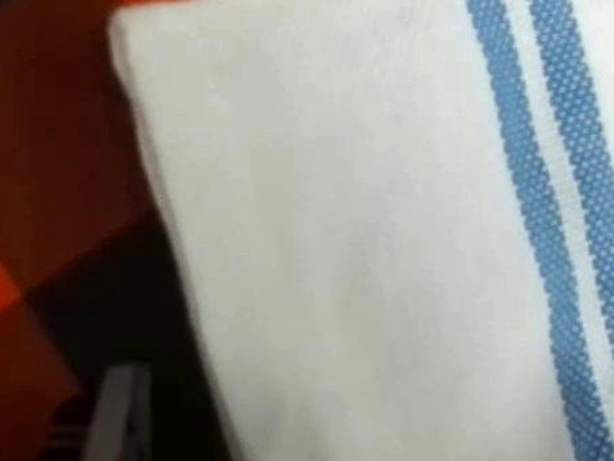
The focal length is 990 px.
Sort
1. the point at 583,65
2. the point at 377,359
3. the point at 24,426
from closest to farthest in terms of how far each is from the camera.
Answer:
the point at 24,426 < the point at 377,359 < the point at 583,65

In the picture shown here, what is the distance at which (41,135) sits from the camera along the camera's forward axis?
0.160 meters

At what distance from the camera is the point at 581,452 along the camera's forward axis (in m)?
0.186

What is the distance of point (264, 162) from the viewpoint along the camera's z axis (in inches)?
6.72

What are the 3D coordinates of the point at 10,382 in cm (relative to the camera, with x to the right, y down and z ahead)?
(-4.8, 2.4, 15.4)

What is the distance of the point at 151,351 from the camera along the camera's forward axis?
0.163 meters

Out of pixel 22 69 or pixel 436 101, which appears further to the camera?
pixel 436 101

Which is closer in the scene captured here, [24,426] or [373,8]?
[24,426]

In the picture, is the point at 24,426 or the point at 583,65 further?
the point at 583,65

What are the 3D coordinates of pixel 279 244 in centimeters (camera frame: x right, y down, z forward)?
(-0.5, 0.3, 17.1)

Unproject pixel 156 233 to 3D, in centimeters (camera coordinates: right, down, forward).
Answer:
(-2.6, 0.1, 16.6)

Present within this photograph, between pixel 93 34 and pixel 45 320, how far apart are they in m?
0.048

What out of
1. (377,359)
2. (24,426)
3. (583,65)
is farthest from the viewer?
(583,65)

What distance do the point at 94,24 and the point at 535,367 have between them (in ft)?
0.330

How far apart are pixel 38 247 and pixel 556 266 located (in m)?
0.096

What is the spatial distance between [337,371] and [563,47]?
7.7cm

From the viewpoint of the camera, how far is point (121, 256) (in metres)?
0.163

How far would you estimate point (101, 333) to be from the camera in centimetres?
16.1

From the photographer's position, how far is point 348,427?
17.3cm

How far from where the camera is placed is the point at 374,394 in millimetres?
175

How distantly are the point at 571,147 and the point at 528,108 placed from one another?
0.012 metres

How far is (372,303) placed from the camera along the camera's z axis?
6.95 inches
